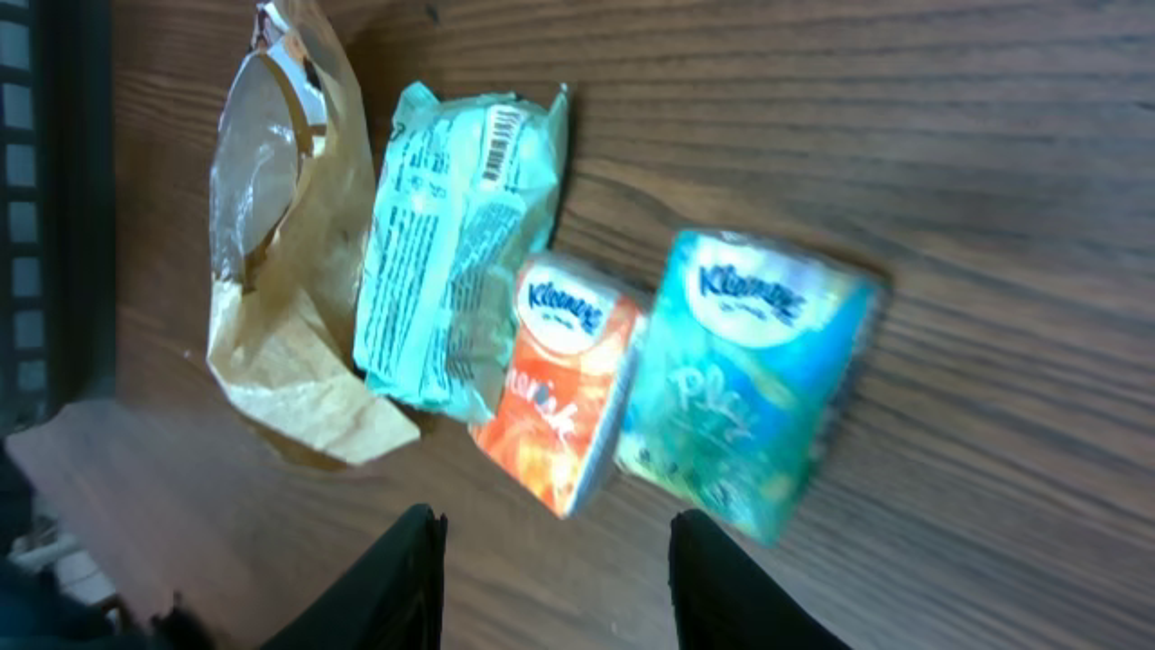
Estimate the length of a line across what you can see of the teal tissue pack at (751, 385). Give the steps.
Actual size: about 5.3 cm
Edge pixels: (645, 348), (834, 414)
Size in pixels = sqrt((834 - 645)^2 + (414 - 348)^2) = 200 px
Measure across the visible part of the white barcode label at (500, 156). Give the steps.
Actual size: about 2.7 cm
Edge pixels: (496, 186), (507, 107)
Size in pixels = sqrt((507 - 496)^2 + (186 - 107)^2) = 80 px
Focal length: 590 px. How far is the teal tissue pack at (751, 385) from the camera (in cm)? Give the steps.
Distance = focal length * actual size / size in pixels = 590 * 5.3 / 200 = 15.6 cm
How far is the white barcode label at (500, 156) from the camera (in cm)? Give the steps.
Distance = focal length * actual size / size in pixels = 590 * 2.7 / 80 = 19.9 cm
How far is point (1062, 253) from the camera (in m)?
0.136
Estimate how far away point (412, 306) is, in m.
0.211
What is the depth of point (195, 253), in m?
0.365
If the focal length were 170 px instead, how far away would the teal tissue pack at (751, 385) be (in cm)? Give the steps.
Distance = focal length * actual size / size in pixels = 170 * 5.3 / 200 = 4.5 cm
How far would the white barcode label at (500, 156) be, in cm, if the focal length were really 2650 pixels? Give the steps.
Distance = focal length * actual size / size in pixels = 2650 * 2.7 / 80 = 89.4 cm
